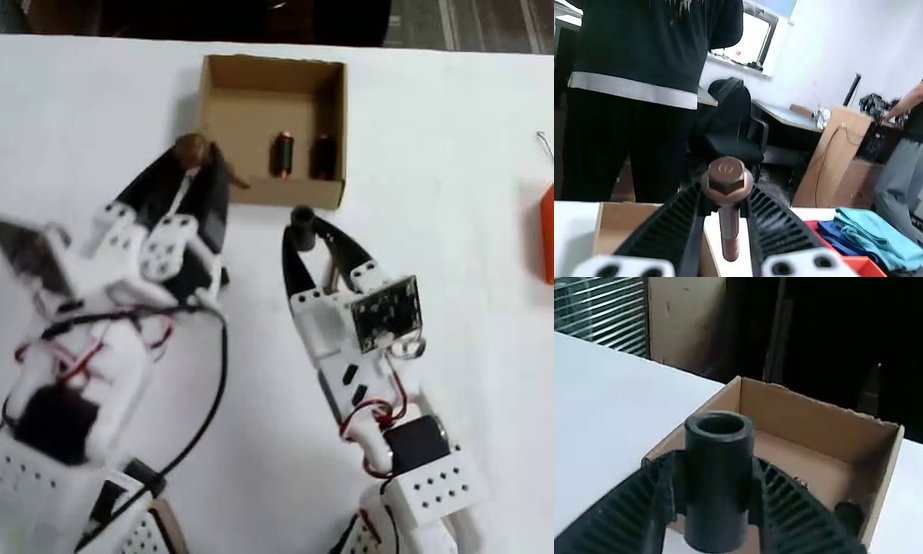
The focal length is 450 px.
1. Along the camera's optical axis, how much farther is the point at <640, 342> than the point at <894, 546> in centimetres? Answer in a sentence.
The depth of the point at <640, 342> minus the depth of the point at <894, 546> comes out to 86 centimetres.
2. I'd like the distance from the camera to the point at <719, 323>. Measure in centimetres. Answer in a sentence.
The distance between the camera and the point at <719, 323> comes out to 151 centimetres.
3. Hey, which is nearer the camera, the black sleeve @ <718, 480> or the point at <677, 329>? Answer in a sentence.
Of the black sleeve @ <718, 480> and the point at <677, 329>, the shallower in depth is the black sleeve @ <718, 480>.
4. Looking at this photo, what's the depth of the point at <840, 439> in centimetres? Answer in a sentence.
Measured from the camera, the point at <840, 439> is 40 centimetres away.
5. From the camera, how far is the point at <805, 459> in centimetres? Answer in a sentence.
Seen from the camera, the point at <805, 459> lies at a depth of 41 centimetres.
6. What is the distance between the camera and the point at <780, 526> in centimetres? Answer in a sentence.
The range from the camera to the point at <780, 526> is 10 centimetres.
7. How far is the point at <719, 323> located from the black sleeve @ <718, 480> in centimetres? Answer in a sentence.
Measured in 3D, the distance from the point at <719, 323> to the black sleeve @ <718, 480> is 143 centimetres.
